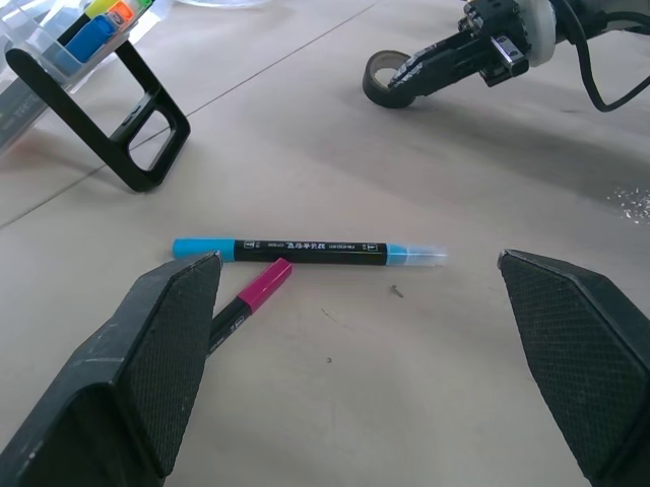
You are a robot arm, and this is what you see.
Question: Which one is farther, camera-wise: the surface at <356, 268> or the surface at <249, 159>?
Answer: surface at <249, 159>

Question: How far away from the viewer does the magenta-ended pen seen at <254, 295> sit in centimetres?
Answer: 18.9

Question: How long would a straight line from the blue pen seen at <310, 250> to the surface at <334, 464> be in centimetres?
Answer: 10.3

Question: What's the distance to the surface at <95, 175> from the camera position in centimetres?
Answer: 25.9

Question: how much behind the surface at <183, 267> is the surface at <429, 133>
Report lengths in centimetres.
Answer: 23.4

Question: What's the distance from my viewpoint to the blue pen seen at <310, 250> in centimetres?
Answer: 21.2

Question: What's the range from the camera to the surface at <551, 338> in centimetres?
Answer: 7.9

